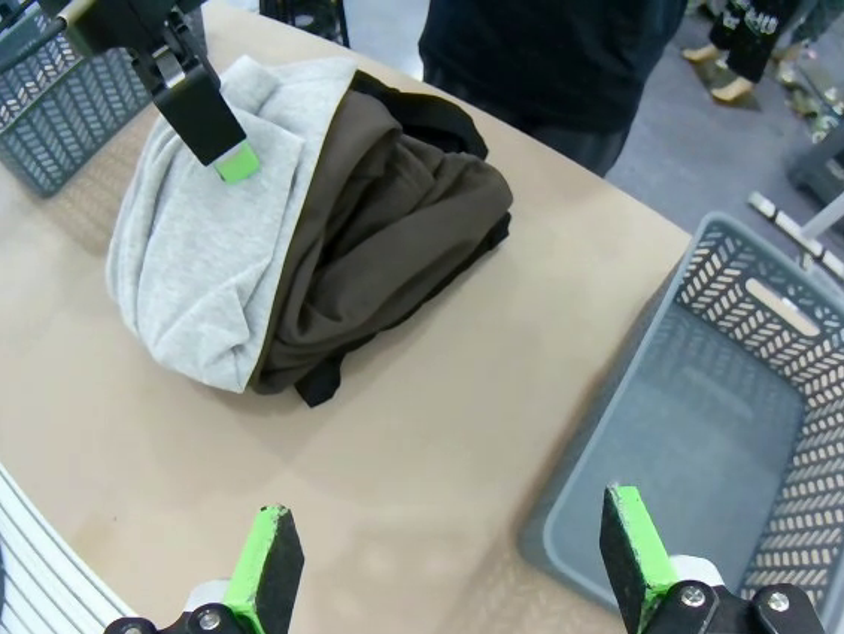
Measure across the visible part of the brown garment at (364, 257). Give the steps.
Physical size ≈ 19.6 cm
Edges: (292, 383), (429, 147)
Size in the image = √((429 - 292)² + (383 - 147)²) = 273 px
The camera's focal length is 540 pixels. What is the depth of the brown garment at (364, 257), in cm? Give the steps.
Distance = focal length × physical size / size in the image = 540 × 19.6 / 273 = 38.8 cm
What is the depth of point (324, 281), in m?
0.34
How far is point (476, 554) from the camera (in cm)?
40.8
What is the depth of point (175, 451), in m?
0.40
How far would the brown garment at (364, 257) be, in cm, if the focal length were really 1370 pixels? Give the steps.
Distance = focal length × physical size / size in the image = 1370 × 19.6 / 273 = 98.4 cm
